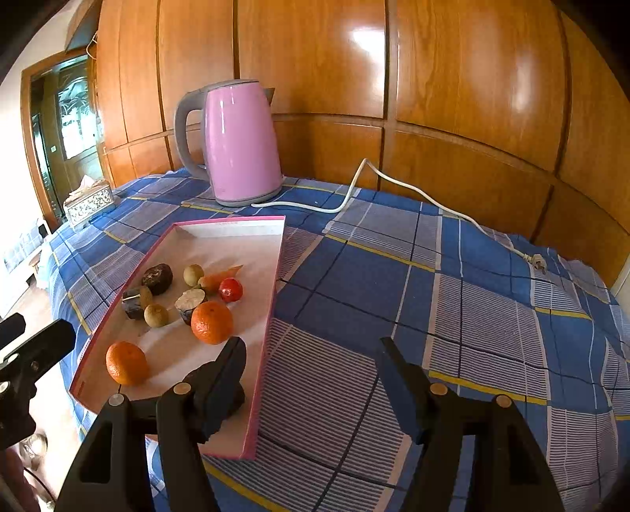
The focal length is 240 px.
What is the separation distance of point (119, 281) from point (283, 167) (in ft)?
1.48

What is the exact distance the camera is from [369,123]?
0.42 metres

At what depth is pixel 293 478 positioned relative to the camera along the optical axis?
4.72 inches

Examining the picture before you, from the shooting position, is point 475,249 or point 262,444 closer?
point 262,444

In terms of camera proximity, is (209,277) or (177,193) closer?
(209,277)

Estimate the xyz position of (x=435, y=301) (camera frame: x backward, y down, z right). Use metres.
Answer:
(-0.253, 0.031, 0.146)

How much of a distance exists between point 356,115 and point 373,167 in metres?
0.13

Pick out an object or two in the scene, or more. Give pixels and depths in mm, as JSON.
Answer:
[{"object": "carrot", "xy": [219, 276], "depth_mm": 255}]

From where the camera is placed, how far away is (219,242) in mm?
332

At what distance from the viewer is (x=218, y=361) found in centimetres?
8.9

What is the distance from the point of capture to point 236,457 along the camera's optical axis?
0.11 m

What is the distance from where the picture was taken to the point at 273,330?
221 millimetres

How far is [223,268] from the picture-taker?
288 mm

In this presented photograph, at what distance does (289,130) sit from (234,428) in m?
0.57

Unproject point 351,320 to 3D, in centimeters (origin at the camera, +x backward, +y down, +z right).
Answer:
(-23.4, 4.5, 4.2)

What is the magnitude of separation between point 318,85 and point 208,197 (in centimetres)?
34.2

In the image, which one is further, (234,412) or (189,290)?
(189,290)

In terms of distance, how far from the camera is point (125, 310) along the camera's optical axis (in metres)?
0.20
